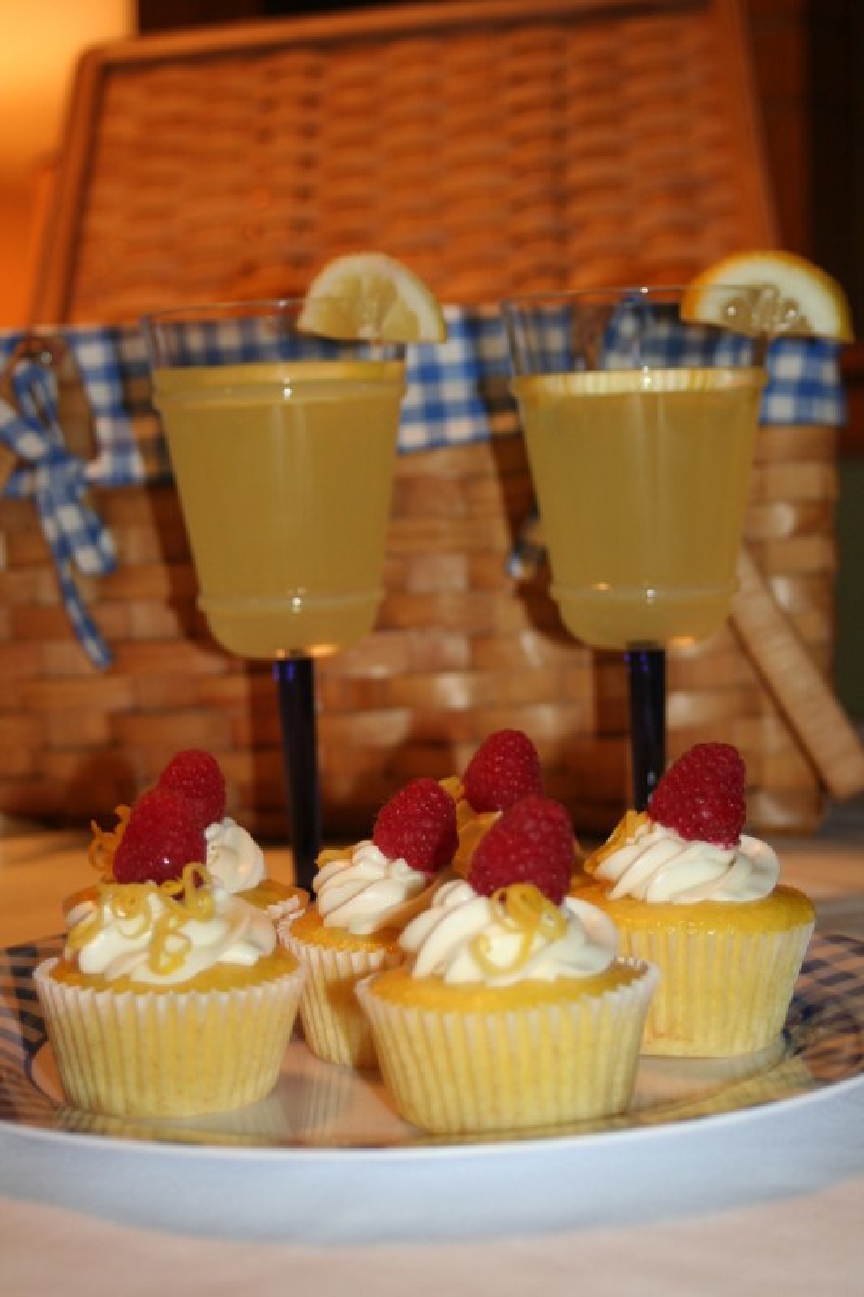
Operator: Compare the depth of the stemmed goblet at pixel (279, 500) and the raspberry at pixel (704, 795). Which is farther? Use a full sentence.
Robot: Depth comparison of the stemmed goblet at pixel (279, 500) and the raspberry at pixel (704, 795): the farther is the stemmed goblet.
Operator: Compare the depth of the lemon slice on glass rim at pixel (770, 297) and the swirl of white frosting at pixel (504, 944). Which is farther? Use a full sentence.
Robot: Depth comparison of the lemon slice on glass rim at pixel (770, 297) and the swirl of white frosting at pixel (504, 944): the farther is the lemon slice on glass rim.
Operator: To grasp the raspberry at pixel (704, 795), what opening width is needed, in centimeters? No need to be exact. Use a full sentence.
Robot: Measured across, the raspberry at pixel (704, 795) comes to 2 centimeters.
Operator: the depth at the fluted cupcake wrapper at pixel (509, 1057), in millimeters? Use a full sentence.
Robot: The camera is separated from the fluted cupcake wrapper at pixel (509, 1057) by 621 millimeters.
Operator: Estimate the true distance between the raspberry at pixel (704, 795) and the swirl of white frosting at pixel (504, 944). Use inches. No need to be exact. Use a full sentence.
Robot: The raspberry at pixel (704, 795) and the swirl of white frosting at pixel (504, 944) are 4 inches apart.
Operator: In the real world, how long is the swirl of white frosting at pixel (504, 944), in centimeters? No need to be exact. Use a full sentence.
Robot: The length of the swirl of white frosting at pixel (504, 944) is about 5 centimeters.
